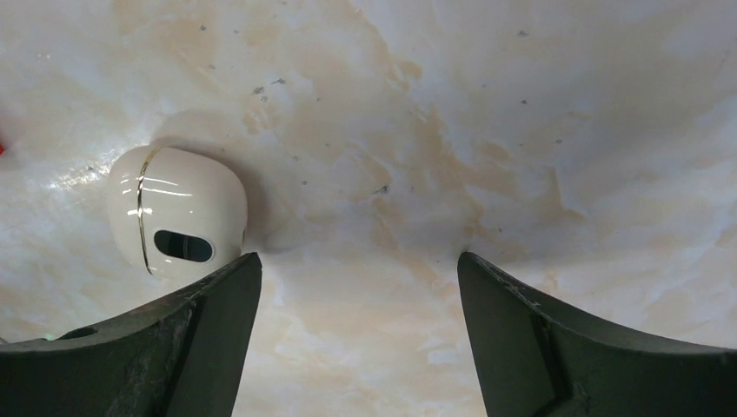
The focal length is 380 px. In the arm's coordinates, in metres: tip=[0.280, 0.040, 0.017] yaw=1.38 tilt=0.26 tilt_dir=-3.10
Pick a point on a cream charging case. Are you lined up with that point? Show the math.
Cream charging case: pixel (177, 212)
Spot straight below the gripper: (359, 252)
Gap right in the picture ≈ -0.059 m
Gap up in the picture ≈ 0.031 m
Picture right, in the arm's axes = (cos(yaw), sin(yaw)) = (cos(1.38), sin(1.38)) = (0.190, 0.982)
Picture up, in the arm's axes = (-sin(yaw), cos(yaw)) = (-0.982, 0.190)
Move = gap right · picture right + gap up · picture up = -0.059 · (0.190, 0.982) + 0.031 · (-0.982, 0.190) = (-0.042, -0.052) m
Target = tip + move = (0.280, 0.040) + (-0.042, -0.052) = (0.238, -0.012) m
Length of the move = √((-0.042)² + (-0.052)²) = 0.067 m
Lined up (within 0.02 m)? 0.067 ≥ 0.02, so no
